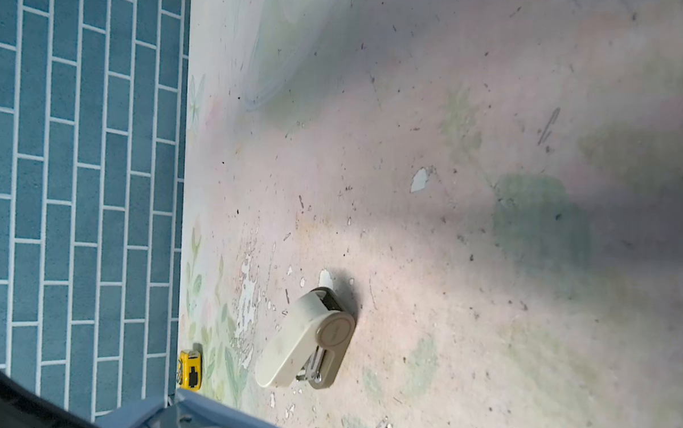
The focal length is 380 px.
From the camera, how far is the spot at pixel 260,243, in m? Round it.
0.36 m
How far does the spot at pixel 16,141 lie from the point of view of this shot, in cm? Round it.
58 cm
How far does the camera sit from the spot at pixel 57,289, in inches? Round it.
23 in
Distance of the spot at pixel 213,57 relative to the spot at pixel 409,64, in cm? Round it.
42 cm
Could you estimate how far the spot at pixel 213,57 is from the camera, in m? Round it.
0.56 m
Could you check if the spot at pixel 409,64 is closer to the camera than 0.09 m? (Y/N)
N
